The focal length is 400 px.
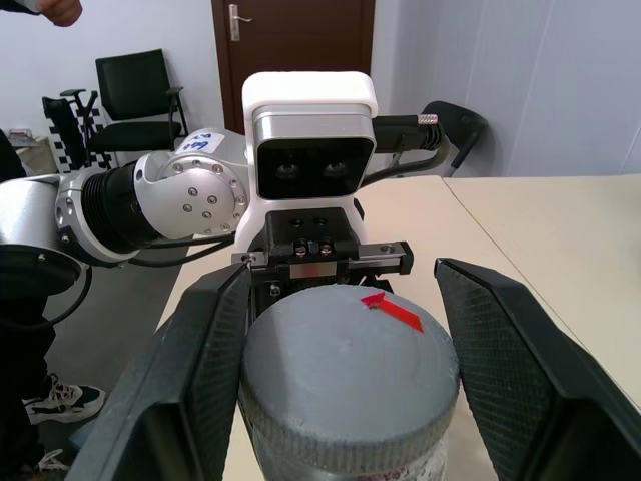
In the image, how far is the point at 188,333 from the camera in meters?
0.065

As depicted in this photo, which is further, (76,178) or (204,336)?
(76,178)

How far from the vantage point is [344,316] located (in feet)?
0.296

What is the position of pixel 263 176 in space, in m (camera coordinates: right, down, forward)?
(-0.020, -0.023, 0.154)

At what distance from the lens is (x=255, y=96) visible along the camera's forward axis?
0.137 m

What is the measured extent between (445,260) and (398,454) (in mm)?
48

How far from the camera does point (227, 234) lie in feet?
0.942

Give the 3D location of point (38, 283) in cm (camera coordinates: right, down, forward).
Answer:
(-18.3, 3.2, 26.0)

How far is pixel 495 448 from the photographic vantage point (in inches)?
2.84

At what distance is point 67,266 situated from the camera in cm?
26.3

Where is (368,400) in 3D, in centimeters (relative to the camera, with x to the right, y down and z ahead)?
(1.0, 3.1, 7.3)

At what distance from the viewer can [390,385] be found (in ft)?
0.249

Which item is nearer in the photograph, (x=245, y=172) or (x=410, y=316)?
(x=410, y=316)

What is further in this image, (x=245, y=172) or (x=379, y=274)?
(x=245, y=172)

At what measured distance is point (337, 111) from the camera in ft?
0.462

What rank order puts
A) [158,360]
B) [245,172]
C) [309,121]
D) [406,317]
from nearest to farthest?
1. [158,360]
2. [406,317]
3. [309,121]
4. [245,172]

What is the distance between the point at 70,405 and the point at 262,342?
1274 mm

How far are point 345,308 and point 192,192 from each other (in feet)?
0.562

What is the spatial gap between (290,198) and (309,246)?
23mm

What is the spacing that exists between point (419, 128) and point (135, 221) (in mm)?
182

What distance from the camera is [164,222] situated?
0.249m

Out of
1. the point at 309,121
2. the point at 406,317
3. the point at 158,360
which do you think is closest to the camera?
the point at 158,360
